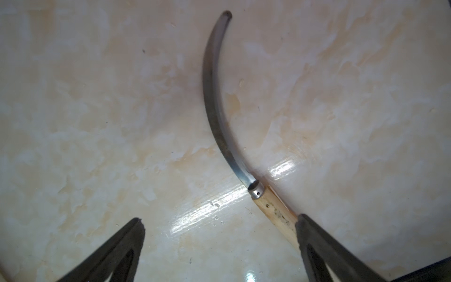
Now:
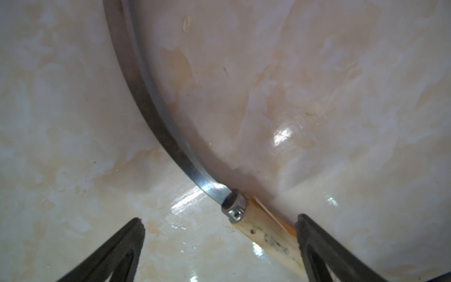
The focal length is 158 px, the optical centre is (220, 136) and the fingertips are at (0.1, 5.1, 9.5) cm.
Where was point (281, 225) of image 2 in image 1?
[286, 206]
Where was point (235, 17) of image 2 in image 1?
[267, 82]
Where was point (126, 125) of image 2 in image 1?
[197, 131]
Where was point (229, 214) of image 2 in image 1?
[252, 193]
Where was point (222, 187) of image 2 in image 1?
[250, 176]
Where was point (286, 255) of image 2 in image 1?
[288, 226]
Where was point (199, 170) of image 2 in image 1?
[237, 163]
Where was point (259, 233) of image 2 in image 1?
[271, 208]
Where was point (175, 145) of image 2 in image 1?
[226, 146]
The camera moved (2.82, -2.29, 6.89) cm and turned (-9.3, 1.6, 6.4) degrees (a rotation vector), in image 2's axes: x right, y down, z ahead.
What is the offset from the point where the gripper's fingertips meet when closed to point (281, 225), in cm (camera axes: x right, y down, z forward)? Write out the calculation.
Same point in image 1: (286, 206)
Lens distortion: small
Without the rotation = (286, 206) rotated by (9.3, -1.6, -6.4) degrees = (283, 170)
Shift in y = 170 - 225 = -55 px
Pixels from centre = 170 - 136 = 34 px
Depth = (focal length · move down - pixels from centre · move ahead) / shift = (158 · (-2.29) - 34 · 6.89) / (-55) = (-361.82 - 234.26) / (-55) = -596.08 / (-55) = 10.8 cm
Right of the camera ≈ 4.2 cm
Down from the camera ≈ 5.7 cm
Offset = (right, down, depth) - fingertips = (4.2, 5.7, 10.8) - (0.1, 5.1, 9.5) = (4.1, 0.6, 1.3) cm
Is that point where the fingertips would close? maybe
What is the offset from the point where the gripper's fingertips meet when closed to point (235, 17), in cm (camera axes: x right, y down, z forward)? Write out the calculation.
Same point in image 1: (267, 82)
Lens distortion: small
Without the rotation = (267, 82) rotated by (9.3, -1.6, -6.4) degrees = (257, 47)
Shift in y = 47 - 17 = 30 px
Pixels from centre = 47 - 136 = -89 px
Depth = (focal length · move down - pixels from centre · move ahead) / shift = (158 · (-2.29) - (-89) · 6.89) / 30 = (-361.82 - (-613.21)) / 30 = 251.39 / 30 = 8.4 cm
Right of the camera ≈ 0.8 cm
Down from the camera ≈ -5.9 cm
Offset = (right, down, depth) - fingertips = (0.8, -5.9, 8.4) - (0.1, 5.1, 9.5) = (0.7, -11.0, -1.1) cm
Is that point where the fingertips would close? no
